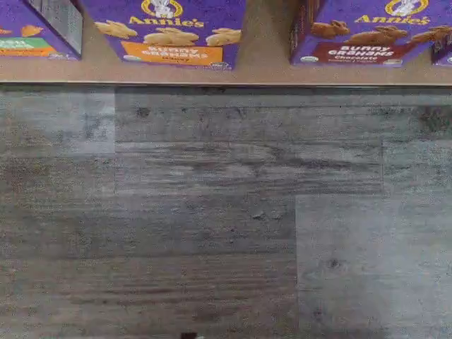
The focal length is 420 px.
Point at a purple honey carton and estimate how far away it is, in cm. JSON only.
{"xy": [170, 32], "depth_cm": 40.5}
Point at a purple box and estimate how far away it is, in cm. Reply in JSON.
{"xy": [43, 28], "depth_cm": 41.7}
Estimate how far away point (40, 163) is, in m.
0.582
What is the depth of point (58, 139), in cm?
58.4
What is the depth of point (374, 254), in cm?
59.4
